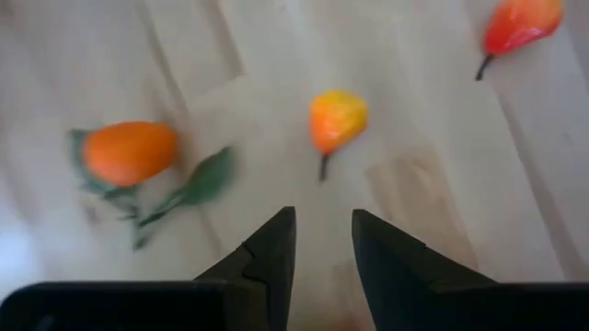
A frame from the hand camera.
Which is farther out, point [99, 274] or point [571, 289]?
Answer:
point [99, 274]
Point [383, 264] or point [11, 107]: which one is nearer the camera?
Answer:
point [383, 264]
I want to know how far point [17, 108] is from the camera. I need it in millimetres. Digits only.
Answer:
188
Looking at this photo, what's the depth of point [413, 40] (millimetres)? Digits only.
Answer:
171
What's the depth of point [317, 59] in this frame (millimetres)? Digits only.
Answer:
175
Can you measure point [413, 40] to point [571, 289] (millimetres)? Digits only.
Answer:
165
